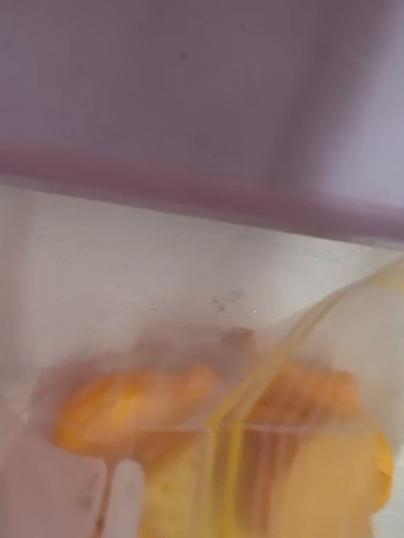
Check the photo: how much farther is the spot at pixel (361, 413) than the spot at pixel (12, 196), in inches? 0.8 inches
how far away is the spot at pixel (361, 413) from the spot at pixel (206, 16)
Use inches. 4.6 inches
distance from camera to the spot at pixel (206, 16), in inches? 5.0 inches
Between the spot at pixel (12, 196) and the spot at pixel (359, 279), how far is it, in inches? 3.6 inches
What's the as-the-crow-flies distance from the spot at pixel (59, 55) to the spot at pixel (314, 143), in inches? 2.5 inches
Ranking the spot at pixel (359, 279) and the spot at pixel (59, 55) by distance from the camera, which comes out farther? the spot at pixel (359, 279)
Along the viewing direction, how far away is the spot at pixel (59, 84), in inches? 5.1 inches
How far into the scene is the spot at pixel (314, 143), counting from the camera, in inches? 5.5 inches
